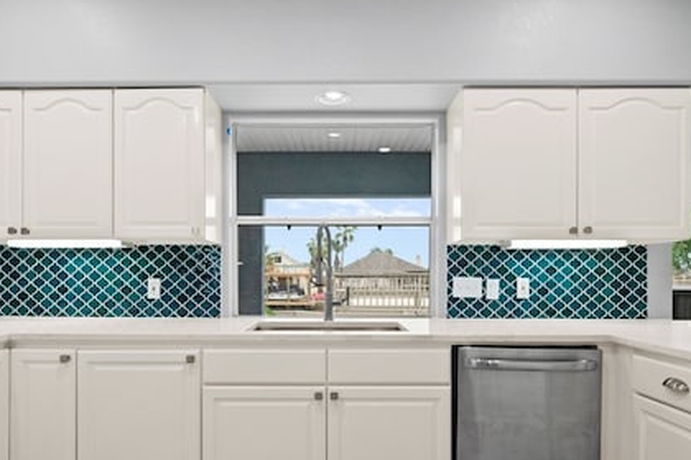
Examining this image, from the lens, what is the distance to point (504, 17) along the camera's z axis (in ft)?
8.62

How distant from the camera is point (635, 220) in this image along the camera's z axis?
264cm

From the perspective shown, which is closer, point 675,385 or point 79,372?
point 675,385

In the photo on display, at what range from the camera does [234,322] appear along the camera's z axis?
2754 millimetres

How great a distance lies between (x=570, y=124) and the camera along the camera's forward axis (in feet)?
8.75

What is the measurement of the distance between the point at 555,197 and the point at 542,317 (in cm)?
69

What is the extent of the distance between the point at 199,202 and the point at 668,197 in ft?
6.83

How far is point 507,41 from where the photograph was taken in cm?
263

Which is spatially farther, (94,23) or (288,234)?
(288,234)

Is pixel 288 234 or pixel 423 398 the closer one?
pixel 423 398

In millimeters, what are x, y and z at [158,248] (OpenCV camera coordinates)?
(-970, 101, 3027)

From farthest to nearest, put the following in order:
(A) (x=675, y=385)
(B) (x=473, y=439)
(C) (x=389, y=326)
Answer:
(C) (x=389, y=326) > (B) (x=473, y=439) > (A) (x=675, y=385)

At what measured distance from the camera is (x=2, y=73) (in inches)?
103

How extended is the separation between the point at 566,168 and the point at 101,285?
7.67ft

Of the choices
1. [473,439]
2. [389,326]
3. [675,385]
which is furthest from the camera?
[389,326]

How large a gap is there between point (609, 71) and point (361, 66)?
107 centimetres

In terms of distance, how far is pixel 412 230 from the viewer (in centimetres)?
322

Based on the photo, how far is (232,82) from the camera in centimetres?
263

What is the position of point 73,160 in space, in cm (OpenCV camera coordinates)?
(-122, -31, 264)

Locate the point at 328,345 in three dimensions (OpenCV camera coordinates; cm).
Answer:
(-7, 47, 232)

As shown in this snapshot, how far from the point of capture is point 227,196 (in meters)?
3.16

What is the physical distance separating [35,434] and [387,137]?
2381 millimetres

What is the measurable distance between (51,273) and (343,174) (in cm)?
183
